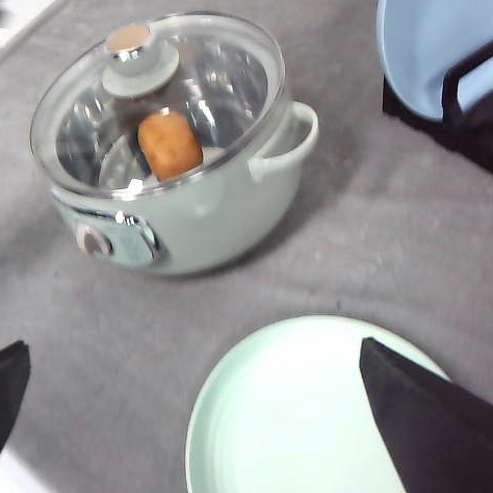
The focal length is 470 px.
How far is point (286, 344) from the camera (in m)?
0.387
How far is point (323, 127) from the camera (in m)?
0.537
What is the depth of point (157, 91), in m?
0.396
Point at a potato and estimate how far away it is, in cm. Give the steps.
Location: (166, 138)
Opposite edges: (144, 155), (192, 131)
Size in the image = sqrt((192 - 144)^2 + (155 - 131)^2) = 54 px
Actual size: about 5.2 cm
Depth = focal length * actual size / size in the image = 470 * 5.2 / 54 = 45.3 cm
